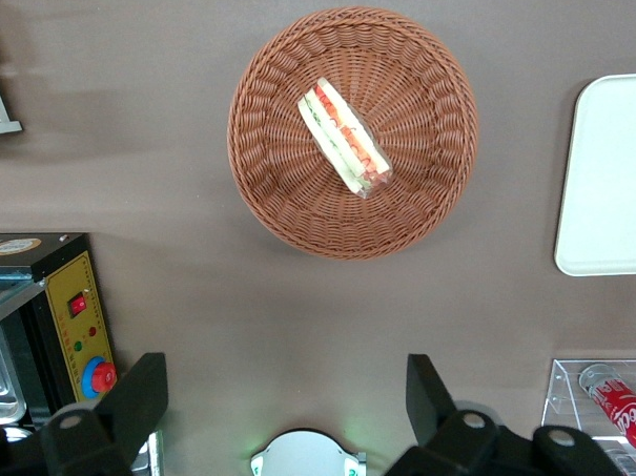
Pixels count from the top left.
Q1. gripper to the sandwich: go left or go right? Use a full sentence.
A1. With the gripper as reference, the sandwich sits to the right.

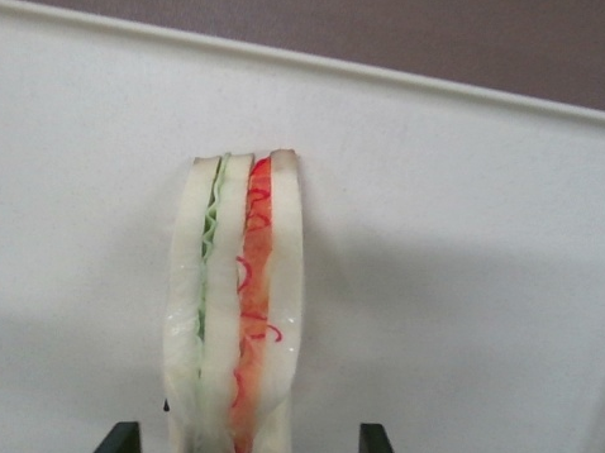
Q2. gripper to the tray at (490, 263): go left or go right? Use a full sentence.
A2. With the gripper as reference, the tray sits to the right.

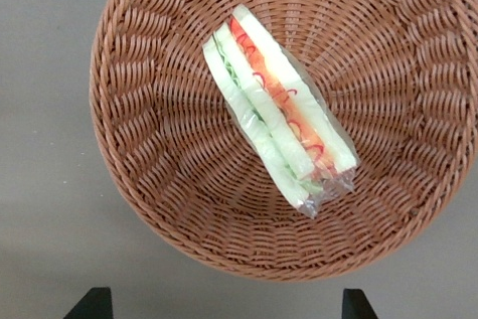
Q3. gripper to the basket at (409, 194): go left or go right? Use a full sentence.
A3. With the gripper as reference, the basket sits to the right.

